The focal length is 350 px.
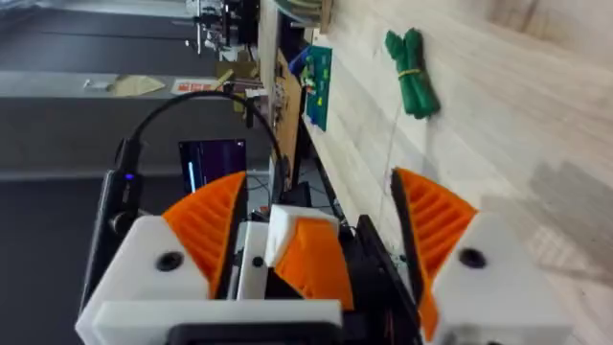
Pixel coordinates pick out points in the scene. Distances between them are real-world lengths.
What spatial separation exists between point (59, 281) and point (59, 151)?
1299 millimetres

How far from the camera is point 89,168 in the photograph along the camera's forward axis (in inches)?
129.21

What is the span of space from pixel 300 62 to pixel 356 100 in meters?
0.643

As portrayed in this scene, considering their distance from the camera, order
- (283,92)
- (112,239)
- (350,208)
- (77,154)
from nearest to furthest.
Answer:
1. (112,239)
2. (350,208)
3. (283,92)
4. (77,154)

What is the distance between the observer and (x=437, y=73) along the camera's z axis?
34.1 centimetres

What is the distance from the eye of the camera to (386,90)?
44.8 cm

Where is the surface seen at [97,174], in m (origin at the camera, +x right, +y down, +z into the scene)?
(-2.032, 0.072, 3.337)

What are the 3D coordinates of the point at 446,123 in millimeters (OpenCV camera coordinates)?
(128, -41, 328)

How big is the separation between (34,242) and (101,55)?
332.2 centimetres

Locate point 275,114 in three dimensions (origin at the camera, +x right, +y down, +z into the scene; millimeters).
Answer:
(-230, -348, 2304)

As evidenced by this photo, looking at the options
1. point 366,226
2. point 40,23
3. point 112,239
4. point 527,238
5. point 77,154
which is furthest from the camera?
point 40,23

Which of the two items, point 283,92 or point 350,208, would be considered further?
point 283,92

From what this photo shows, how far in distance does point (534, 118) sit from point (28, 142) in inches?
149.21

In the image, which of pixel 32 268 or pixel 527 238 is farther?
pixel 32 268

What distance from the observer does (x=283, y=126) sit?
1980mm

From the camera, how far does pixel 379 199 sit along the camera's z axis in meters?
0.472

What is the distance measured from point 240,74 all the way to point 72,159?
69.44 inches

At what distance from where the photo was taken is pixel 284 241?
0.676 ft

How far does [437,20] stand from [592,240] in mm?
235

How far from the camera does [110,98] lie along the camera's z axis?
304.8cm

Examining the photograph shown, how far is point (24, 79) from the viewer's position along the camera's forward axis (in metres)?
3.047

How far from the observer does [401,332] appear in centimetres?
39.3

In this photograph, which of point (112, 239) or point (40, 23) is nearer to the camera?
point (112, 239)
